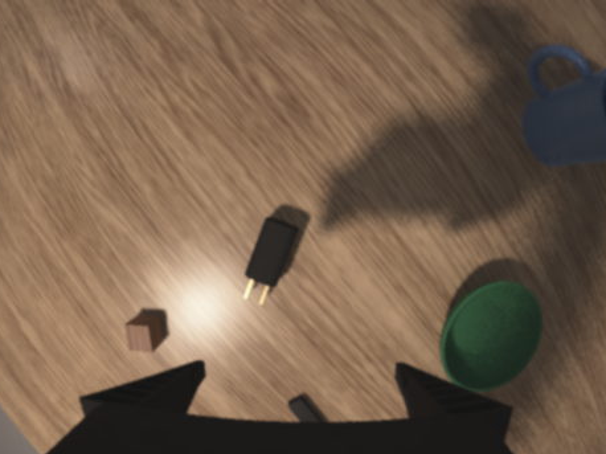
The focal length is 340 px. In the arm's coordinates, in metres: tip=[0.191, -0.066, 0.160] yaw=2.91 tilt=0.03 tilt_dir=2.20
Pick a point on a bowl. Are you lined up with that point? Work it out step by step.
Bowl: at (491, 335)
Spot straight below the gripper: (304, 293)
Gap right in the picture ≈ 0.170 m
Gap up in the picture ≈ -0.045 m
Picture right, in the arm's axes = (cos(yaw), sin(yaw)) = (cos(2.91), sin(2.91)) = (-0.973, 0.230)
Picture up, in the arm's axes = (-sin(yaw), cos(yaw)) = (-0.230, -0.973)
Move = gap right · picture right + gap up · picture up = 0.170 · (-0.973, 0.230) + (-0.045) · (-0.230, -0.973) = (-0.155, 0.083) m
Goal = tip + move = (0.191, -0.066) + (-0.155, 0.083) = (0.036, 0.017) m
Length of the move = √((-0.155)² + 0.083²) = 0.176 m
Lined up (within 0.02 m)? 0.176 ≥ 0.02, so no
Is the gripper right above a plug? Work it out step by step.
Plug: at (270, 253)
Spot straight below the gripper: (304, 293)
Gap right in the picture ≈ -0.023 m
Gap up in the picture ≈ 0.037 m
Picture right, in the arm's axes = (cos(yaw), sin(yaw)) = (cos(2.91), sin(2.91)) = (-0.973, 0.230)
Picture up, in the arm's axes = (-sin(yaw), cos(yaw)) = (-0.230, -0.973)
Move = gap right · picture right + gap up · picture up = -0.023 · (-0.973, 0.230) + 0.037 · (-0.230, -0.973) = (0.014, -0.041) m
Goal = tip + move = (0.191, -0.066) + (0.014, -0.041) = (0.205, -0.107) m
Length of the move = √(0.014² + (-0.041)²) = 0.043 m
Lined up (within 0.02 m)? 0.043 ≥ 0.02, so no
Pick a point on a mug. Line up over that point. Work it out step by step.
Mug: at (581, 117)
Spot straight below the gripper: (304, 293)
Gap right in the picture ≈ 0.196 m
Gap up in the picture ≈ 0.140 m
Picture right, in the arm's axes = (cos(yaw), sin(yaw)) = (cos(2.91), sin(2.91)) = (-0.973, 0.230)
Picture up, in the arm's axes = (-sin(yaw), cos(yaw)) = (-0.230, -0.973)
Move = gap right · picture right + gap up · picture up = 0.196 · (-0.973, 0.230) + 0.140 · (-0.230, -0.973) = (-0.223, -0.091) m
Goal = tip + move = (0.191, -0.066) + (-0.223, -0.091) = (-0.032, -0.157) m
Length of the move = √((-0.223)² + (-0.091)²) = 0.241 m
Already lined up (within 0.02 m)? 0.241 ≥ 0.02, so no
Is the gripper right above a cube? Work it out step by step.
Cube: at (143, 334)
Spot straight below the gripper: (304, 293)
Gap right in the picture ≈ -0.134 m
Gap up in the picture ≈ -0.033 m
Picture right, in the arm's axes = (cos(yaw), sin(yaw)) = (cos(2.91), sin(2.91)) = (-0.973, 0.230)
Picture up, in the arm's axes = (-sin(yaw), cos(yaw)) = (-0.230, -0.973)
Move = gap right · picture right + gap up · picture up = -0.134 · (-0.973, 0.230) + (-0.033) · (-0.230, -0.973) = (0.138, 0.001) m
Goal = tip + move = (0.191, -0.066) + (0.138, 0.001) = (0.329, -0.065) m
Length of the move = √(0.138² + 0.001²) = 0.138 m
Lined up (within 0.02 m)? 0.138 ≥ 0.02, so no
